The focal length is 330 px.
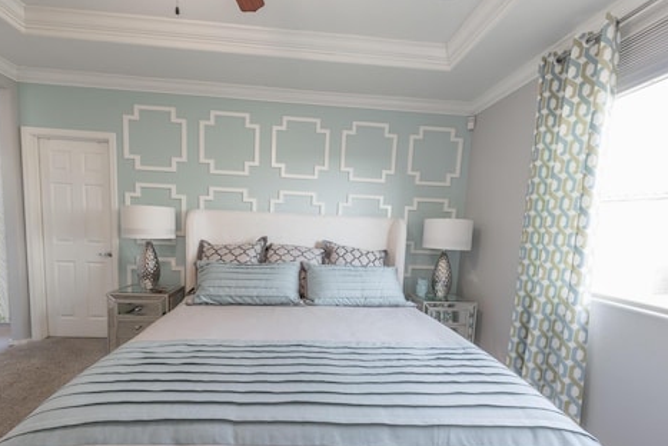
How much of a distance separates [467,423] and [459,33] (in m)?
2.42

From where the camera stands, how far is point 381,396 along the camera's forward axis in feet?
3.44

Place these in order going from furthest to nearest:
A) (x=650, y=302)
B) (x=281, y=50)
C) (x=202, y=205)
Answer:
1. (x=202, y=205)
2. (x=281, y=50)
3. (x=650, y=302)

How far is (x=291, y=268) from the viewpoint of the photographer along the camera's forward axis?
242 cm

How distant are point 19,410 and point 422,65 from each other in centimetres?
355

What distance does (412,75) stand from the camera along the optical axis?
8.94ft

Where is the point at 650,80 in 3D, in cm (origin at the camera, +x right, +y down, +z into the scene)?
(157, -69, 185)

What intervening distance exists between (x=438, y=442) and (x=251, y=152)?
2702 mm

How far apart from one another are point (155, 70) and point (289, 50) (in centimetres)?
116

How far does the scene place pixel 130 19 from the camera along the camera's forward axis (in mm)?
2291

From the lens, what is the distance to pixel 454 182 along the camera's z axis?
3312 mm

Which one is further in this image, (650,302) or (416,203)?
(416,203)

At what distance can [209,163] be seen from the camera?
2984mm

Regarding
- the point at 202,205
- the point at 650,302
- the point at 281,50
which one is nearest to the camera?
the point at 650,302

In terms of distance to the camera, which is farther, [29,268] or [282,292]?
[29,268]

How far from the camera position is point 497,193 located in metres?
2.86

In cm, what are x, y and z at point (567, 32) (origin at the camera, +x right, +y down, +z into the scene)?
(137, -112, 220)

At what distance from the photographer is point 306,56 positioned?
2.48 meters

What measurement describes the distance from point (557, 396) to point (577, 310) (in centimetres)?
52

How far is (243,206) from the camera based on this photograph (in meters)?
3.04

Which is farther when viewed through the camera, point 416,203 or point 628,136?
point 416,203

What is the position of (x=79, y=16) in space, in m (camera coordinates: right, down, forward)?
(-1.71, -1.36, 2.25)

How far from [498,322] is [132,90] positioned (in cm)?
365
